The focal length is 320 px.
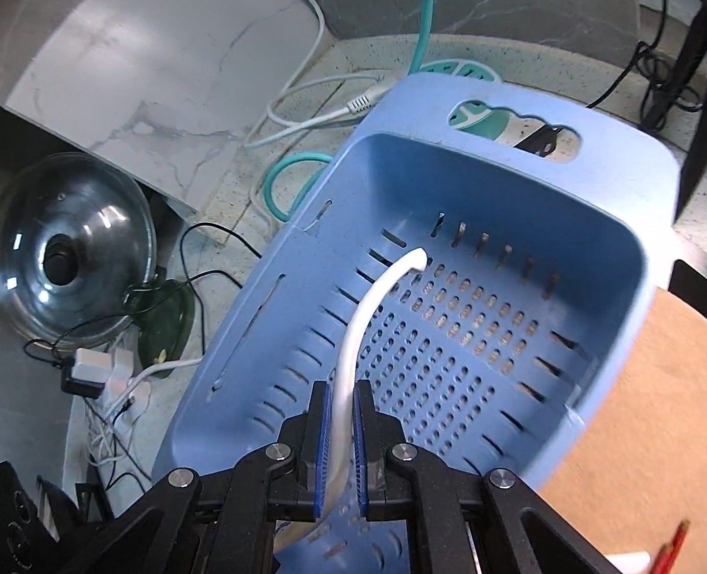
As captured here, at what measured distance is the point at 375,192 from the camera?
20.5 centimetres

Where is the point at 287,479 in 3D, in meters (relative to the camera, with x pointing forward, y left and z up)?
(0.071, 0.017, -0.051)

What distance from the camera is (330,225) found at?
19.5 cm

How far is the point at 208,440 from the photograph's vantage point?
19.9 cm

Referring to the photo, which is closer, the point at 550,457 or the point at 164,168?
the point at 550,457

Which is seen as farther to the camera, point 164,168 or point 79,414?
point 79,414

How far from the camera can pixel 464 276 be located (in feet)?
0.64

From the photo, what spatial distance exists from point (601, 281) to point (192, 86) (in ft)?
1.23

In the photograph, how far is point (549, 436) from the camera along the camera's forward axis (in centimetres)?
8.6

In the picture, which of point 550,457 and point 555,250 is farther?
point 555,250

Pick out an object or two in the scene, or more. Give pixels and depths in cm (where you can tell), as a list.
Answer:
- perforated blue plastic drain basket (467, 321): 18.6 cm
- speckled stone countertop (518, 56)

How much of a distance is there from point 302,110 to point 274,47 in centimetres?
9.1

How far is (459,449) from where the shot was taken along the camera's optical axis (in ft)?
0.52

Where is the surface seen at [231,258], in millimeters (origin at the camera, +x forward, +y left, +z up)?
(335, 136, 33)

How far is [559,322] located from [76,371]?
1.618 feet

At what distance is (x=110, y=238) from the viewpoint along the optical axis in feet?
1.17

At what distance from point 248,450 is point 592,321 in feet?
0.84

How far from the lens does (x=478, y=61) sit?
232mm
